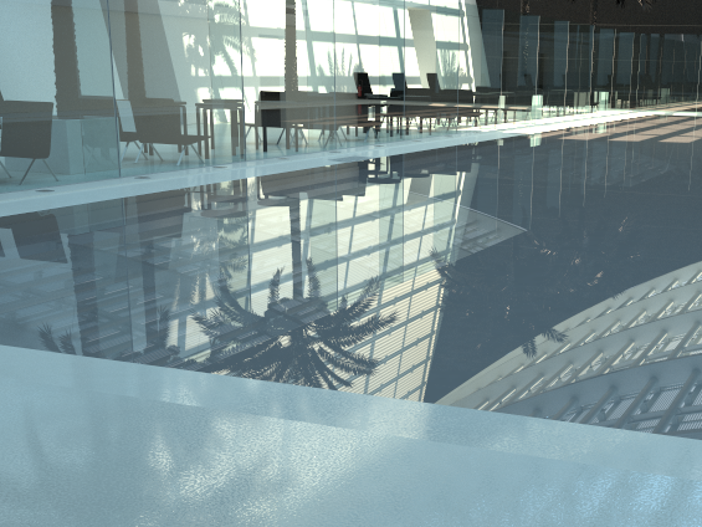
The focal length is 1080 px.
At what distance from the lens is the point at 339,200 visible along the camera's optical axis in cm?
1211

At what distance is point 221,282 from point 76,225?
3.03m

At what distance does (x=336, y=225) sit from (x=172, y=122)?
5.04 m

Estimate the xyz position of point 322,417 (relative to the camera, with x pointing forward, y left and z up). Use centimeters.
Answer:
(451, 12, -64)

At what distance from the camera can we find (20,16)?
1213 cm

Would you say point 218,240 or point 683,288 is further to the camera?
point 218,240

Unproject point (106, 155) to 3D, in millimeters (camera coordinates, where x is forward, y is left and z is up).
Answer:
(13444, 2852, 1222)

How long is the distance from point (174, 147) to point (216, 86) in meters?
1.28

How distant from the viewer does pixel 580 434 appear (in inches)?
169

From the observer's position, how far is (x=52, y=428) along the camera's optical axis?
4324 millimetres

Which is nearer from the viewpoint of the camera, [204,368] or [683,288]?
[204,368]

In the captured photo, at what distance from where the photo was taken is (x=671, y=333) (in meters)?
6.05

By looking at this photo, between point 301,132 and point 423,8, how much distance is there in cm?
532

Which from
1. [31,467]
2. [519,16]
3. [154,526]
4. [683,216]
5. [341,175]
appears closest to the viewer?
[154,526]

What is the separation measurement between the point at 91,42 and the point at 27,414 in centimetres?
929

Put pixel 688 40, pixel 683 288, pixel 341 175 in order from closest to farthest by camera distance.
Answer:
pixel 683 288, pixel 341 175, pixel 688 40

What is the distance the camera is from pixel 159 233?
9.67 m

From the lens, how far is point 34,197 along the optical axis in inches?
466

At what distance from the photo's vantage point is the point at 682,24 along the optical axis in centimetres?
3992

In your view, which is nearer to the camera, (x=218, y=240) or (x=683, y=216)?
(x=218, y=240)

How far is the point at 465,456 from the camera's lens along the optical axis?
3949 millimetres

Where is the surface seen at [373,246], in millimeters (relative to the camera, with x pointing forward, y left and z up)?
(9036, -190, 130)

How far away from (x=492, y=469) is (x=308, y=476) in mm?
658
